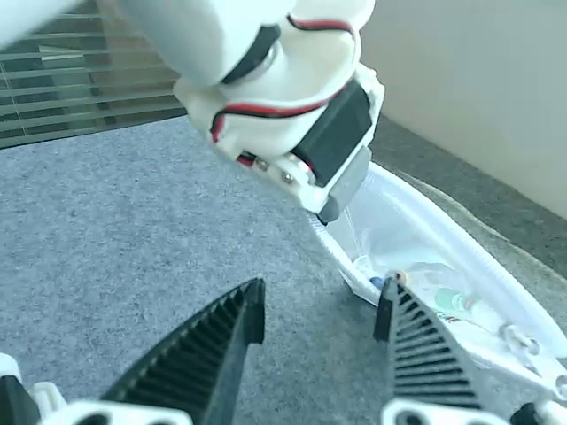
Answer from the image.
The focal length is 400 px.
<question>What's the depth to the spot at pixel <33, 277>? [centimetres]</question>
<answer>Approximately 34.8 cm.</answer>
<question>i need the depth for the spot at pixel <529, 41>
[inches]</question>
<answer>It's 17.4 in away.</answer>
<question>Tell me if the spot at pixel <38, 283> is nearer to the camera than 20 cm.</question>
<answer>no</answer>
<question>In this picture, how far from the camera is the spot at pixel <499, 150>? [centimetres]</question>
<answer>Close to 50.8 cm.</answer>
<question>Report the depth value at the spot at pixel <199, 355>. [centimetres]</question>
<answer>Estimated at 9.4 cm.</answer>
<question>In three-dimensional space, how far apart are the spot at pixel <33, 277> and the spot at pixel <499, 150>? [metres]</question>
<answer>They're about 0.529 m apart.</answer>
